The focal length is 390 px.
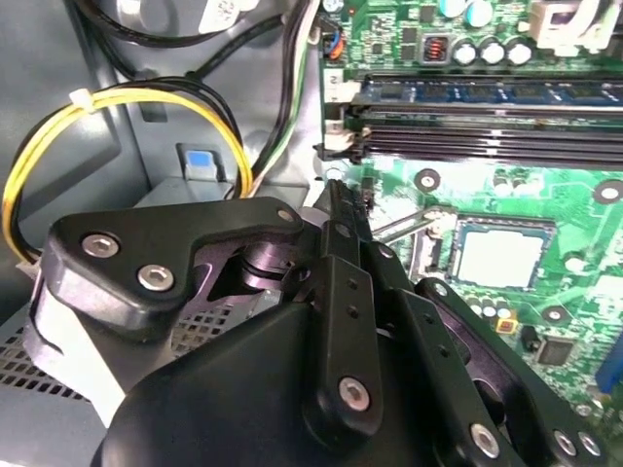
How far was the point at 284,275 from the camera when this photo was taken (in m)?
0.115

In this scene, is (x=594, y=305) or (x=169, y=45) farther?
(x=594, y=305)

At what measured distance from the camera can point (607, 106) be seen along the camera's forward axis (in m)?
0.118

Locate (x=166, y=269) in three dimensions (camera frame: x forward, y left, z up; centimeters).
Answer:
(7.4, 2.8, -0.7)

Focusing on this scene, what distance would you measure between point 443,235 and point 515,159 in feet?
0.164

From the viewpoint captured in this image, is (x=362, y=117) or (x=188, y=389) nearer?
(x=188, y=389)

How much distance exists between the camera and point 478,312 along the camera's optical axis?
0.206m

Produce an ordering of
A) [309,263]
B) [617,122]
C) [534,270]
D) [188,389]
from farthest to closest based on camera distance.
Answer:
[534,270] → [617,122] → [309,263] → [188,389]

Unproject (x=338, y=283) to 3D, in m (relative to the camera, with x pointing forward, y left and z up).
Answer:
(0.090, -0.006, -0.012)

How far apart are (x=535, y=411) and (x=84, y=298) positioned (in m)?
0.095

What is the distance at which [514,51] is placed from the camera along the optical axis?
0.428 ft

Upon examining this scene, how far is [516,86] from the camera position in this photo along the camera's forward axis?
135 mm

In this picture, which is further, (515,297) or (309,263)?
(515,297)

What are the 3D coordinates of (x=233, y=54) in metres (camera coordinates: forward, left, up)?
(0.175, 0.036, 0.081)

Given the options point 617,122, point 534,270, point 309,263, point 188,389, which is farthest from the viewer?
point 534,270

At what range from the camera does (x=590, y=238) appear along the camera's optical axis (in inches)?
6.93

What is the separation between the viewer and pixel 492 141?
0.156 meters

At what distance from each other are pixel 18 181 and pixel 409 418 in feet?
0.455

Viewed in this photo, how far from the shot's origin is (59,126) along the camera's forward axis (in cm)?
11.9

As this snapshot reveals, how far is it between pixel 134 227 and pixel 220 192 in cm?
12.7

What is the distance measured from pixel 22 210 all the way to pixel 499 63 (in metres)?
0.193

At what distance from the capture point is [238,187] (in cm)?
18.3
